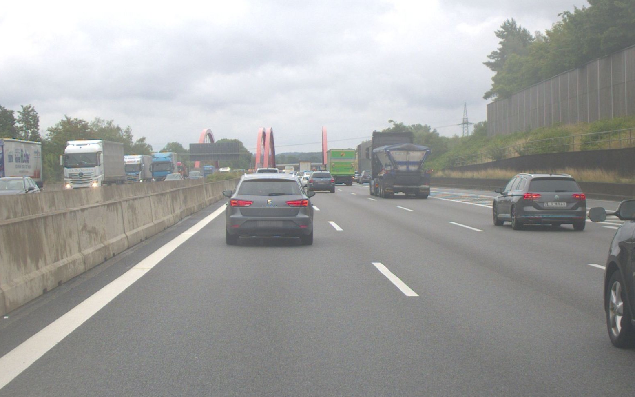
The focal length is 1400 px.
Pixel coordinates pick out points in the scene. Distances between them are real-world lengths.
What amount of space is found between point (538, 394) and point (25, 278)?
6.99m

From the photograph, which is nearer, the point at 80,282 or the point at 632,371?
the point at 632,371

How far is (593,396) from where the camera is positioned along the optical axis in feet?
31.0

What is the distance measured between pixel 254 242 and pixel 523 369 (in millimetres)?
17621

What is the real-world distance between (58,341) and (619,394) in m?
4.95

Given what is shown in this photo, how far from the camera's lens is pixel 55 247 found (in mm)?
17104

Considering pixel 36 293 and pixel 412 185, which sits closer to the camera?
pixel 36 293

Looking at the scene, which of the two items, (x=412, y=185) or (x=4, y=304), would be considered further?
(x=412, y=185)

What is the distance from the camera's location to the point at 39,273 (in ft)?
52.1

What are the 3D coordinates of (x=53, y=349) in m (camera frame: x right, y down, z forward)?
(-2.21, 1.26, 11.65)

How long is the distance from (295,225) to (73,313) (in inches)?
426

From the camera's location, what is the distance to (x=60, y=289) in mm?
16718

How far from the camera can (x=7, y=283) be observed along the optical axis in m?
14.1

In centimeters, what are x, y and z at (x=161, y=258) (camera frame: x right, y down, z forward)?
(-262, 100, 2336)

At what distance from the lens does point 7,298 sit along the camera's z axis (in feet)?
45.3

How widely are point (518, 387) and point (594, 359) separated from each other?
178 cm

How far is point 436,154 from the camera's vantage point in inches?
2893

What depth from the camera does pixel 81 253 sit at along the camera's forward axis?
1901 cm

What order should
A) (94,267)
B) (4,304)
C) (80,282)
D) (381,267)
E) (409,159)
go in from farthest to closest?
1. (409,159)
2. (381,267)
3. (94,267)
4. (80,282)
5. (4,304)

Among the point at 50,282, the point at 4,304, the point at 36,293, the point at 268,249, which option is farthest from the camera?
the point at 268,249

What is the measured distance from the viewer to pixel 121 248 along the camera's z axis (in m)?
23.2

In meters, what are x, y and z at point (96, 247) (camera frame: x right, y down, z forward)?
(-3.27, 0.72, 20.61)

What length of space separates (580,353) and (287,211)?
13690 millimetres
